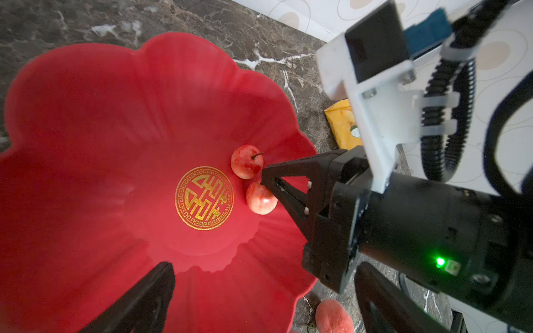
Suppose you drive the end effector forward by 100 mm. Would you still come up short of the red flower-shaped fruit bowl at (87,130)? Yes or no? no
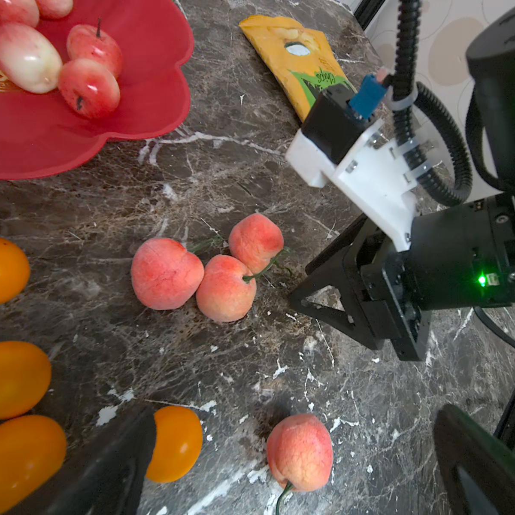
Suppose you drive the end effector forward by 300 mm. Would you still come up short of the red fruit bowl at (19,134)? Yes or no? no
